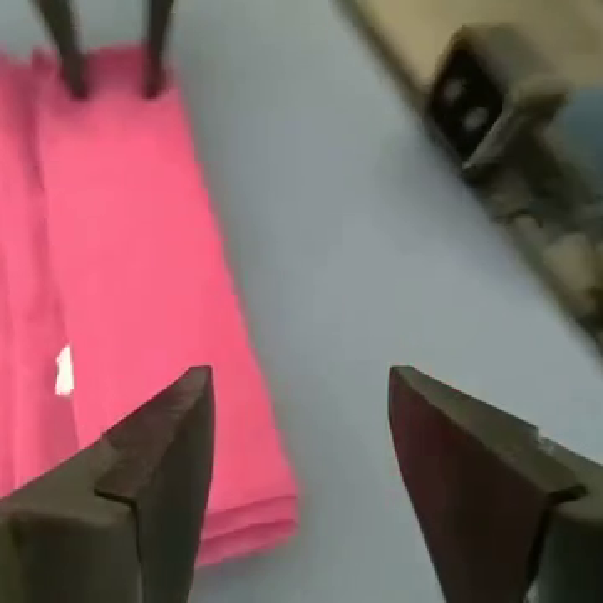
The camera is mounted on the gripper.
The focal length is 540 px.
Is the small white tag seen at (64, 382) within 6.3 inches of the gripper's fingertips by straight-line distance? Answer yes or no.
yes
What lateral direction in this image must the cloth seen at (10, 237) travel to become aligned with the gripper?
right
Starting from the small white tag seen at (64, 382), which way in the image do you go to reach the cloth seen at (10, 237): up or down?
up
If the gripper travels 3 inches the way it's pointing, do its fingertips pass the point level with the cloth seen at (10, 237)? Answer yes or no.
no
